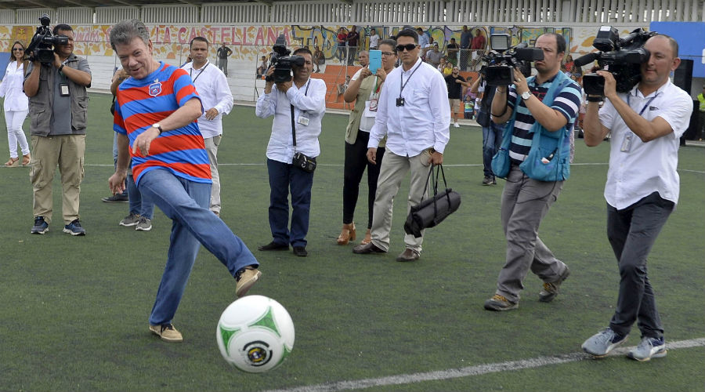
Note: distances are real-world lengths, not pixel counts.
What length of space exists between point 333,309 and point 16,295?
2.29 metres

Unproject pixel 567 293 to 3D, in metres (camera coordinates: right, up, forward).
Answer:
(1.74, -0.79, 6.76)

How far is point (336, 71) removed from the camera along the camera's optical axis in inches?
1501

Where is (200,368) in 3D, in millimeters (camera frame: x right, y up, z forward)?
(-845, -963, 4656)

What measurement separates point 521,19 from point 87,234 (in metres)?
29.3

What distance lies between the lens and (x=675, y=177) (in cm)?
501

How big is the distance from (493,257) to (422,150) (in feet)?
4.33

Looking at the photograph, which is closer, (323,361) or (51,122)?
(323,361)

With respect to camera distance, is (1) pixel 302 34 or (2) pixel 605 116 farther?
(1) pixel 302 34

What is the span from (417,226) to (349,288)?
931 millimetres

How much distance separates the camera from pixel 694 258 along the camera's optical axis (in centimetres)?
832

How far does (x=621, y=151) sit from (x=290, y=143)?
11.8ft

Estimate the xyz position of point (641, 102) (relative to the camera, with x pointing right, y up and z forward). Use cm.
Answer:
(174, 56, 502)

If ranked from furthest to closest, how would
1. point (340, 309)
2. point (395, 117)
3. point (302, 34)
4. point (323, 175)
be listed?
point (302, 34) → point (323, 175) → point (395, 117) → point (340, 309)

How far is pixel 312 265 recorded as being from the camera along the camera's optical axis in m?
7.49

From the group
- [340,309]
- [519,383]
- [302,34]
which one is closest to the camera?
[519,383]

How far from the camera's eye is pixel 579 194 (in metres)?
12.9

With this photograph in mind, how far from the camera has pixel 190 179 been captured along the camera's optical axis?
4.93m

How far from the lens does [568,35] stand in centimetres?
3275

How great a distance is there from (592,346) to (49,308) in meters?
3.61

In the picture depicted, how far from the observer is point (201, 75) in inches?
355

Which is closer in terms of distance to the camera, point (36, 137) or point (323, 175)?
point (36, 137)

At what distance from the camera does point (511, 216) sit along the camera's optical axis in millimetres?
6074
